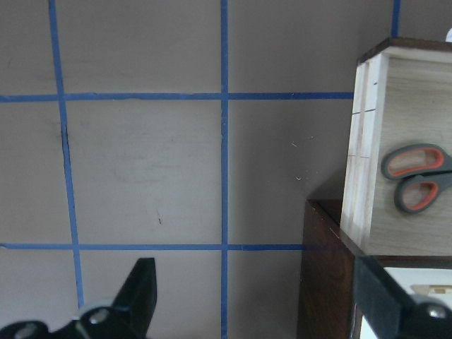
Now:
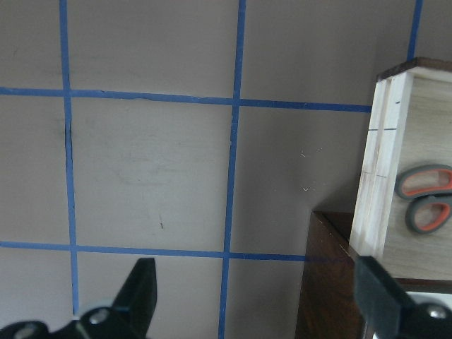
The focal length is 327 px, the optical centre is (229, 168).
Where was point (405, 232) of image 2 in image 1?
[394, 212]
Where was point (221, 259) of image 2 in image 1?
[219, 251]
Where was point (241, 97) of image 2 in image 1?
[229, 91]
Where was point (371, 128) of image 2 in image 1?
[354, 112]
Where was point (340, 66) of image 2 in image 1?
[325, 54]
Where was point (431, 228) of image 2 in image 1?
[421, 207]
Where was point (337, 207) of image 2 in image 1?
[332, 195]
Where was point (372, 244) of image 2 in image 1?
[359, 224]
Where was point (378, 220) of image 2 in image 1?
[364, 201]
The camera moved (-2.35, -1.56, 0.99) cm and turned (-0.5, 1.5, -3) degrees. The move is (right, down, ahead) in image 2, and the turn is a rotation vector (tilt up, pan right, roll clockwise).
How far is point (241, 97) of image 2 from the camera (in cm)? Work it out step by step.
Match in image 1: (229, 91)
Lens distortion: small
With the camera's turn undone = (229, 91) rotated by (0.5, -1.5, 3) degrees = (225, 88)
Parallax in x = 225 − 241 = -16 px
Pixels from centre = 225 − 229 = -4 px
Depth = (focal length × move right − pixels from centre × move ahead) / parallax = (327 × (-2.35) − (-4) × 0.99) / (-16) = (-768.45 − (-3.96)) / (-16) = -764.49 / (-16) = 47.8 cm
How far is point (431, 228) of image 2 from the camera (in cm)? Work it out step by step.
Match in image 1: (421, 207)
Lens distortion: small
With the camera's turn undone = (421, 207) rotated by (0.5, -1.5, 3) degrees = (407, 213)
Parallax in x = 407 − 431 = -24 px
Pixels from centre = 407 − 229 = 178 px
Depth = (focal length × move right − pixels from centre × move ahead) / parallax = (327 × (-2.35) − 178 × 0.99) / (-24) = (-768.45 − 176.22) / (-24) = -944.67 / (-24) = 39.4 cm
